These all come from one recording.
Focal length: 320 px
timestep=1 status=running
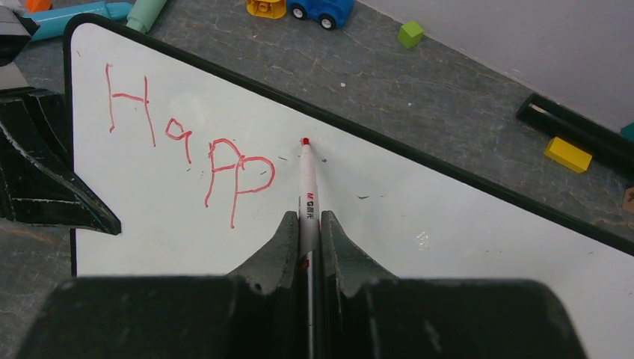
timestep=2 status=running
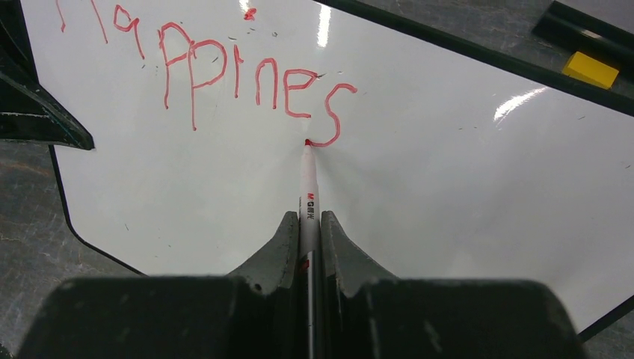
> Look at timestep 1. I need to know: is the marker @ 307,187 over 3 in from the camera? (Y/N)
Y
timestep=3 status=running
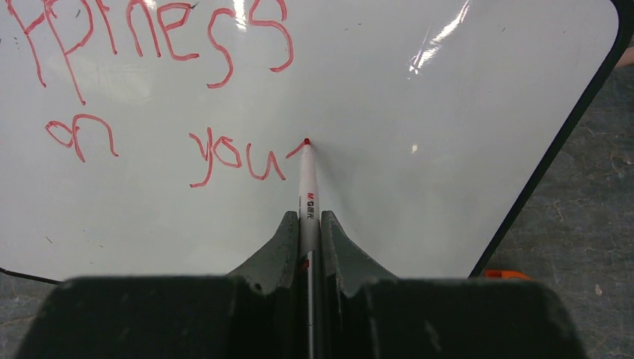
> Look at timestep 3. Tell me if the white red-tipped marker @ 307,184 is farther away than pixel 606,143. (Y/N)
N
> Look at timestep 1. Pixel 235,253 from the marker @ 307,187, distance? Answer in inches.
roughly 4 in
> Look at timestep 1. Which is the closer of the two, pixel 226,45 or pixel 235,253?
Pixel 235,253 is closer to the camera.
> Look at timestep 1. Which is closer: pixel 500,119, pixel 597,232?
Pixel 597,232, by the look of it.
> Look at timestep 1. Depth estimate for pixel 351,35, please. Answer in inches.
Approximately 19 in.
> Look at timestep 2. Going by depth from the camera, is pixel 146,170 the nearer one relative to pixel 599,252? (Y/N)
N
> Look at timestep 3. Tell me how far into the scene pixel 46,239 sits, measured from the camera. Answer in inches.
It's 11 in away.
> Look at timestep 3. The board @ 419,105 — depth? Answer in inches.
Close to 7 in.
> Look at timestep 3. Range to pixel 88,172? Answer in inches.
Depth: 9 in.
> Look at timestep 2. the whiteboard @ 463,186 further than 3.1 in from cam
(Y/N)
Y
